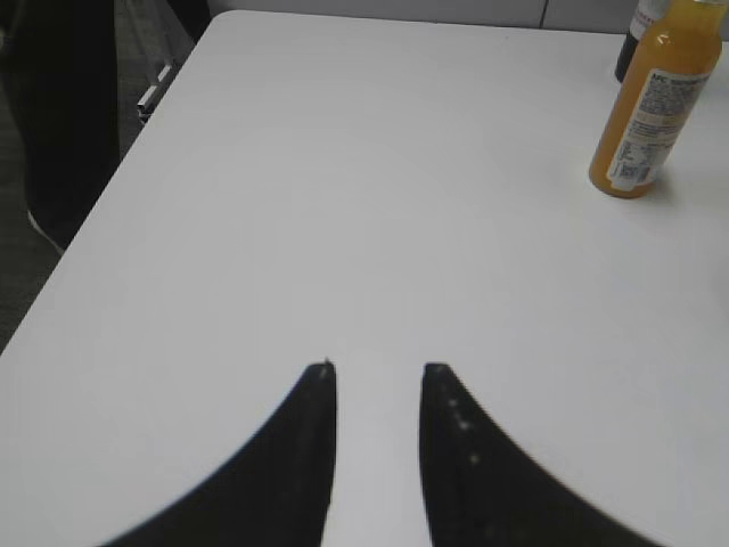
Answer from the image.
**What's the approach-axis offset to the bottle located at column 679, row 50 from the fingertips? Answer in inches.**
12.2 inches.

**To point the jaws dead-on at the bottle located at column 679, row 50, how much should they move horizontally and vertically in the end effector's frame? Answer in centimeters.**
20.8 centimeters to the right; 7.0 centimeters up.

